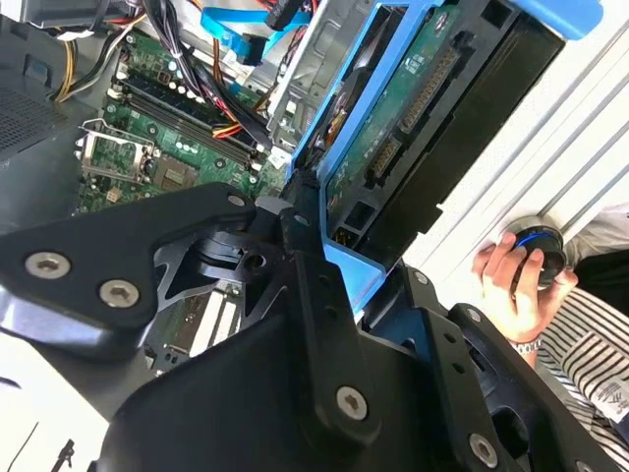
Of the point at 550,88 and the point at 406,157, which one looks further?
the point at 550,88

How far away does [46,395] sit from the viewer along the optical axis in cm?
6.2

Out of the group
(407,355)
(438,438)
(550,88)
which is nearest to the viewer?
(438,438)

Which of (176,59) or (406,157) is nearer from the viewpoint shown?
(406,157)

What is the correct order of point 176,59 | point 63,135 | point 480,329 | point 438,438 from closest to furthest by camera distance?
point 438,438 < point 480,329 < point 176,59 < point 63,135

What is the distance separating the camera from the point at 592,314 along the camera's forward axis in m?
0.681

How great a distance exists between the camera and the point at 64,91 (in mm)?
365

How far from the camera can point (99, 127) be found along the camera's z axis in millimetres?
384

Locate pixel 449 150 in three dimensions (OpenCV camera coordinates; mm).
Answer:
(39, -24, 111)

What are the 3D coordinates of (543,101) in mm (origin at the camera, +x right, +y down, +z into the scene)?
(235, -135, 392)

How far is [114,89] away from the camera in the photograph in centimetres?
36.3

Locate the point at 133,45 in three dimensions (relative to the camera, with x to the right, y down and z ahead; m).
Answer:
(-0.167, -0.175, 0.359)

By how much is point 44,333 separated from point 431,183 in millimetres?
101

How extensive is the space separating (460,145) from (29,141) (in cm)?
34.1

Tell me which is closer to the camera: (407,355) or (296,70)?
(407,355)

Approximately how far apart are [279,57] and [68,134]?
20.9 cm

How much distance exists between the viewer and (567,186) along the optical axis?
439 millimetres

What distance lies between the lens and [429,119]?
0.109 metres

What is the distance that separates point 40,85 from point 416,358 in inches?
17.86

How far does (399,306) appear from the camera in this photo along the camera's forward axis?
0.113 metres

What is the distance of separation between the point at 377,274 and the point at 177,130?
0.332 meters

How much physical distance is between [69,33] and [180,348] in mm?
301

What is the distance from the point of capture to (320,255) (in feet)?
0.351
